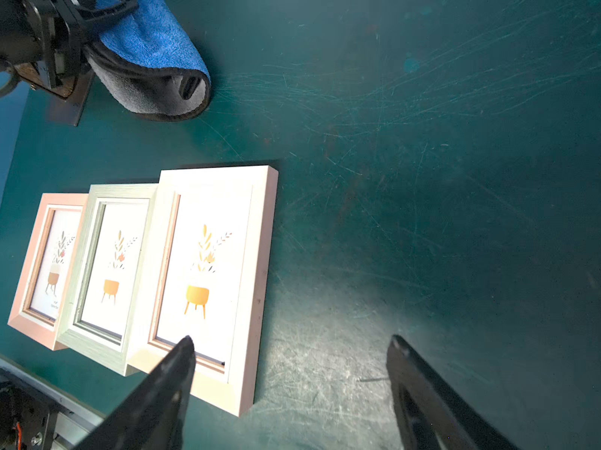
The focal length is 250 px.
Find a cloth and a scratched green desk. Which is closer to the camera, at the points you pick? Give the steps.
Cloth: at (155, 42), depth ≈ 26.0 cm
Scratched green desk: at (432, 175), depth ≈ 18.9 cm
Depths: 18.9 < 26.0
Closer: scratched green desk
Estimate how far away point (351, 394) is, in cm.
18.4
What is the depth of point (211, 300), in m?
0.244
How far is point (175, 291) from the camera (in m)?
0.263
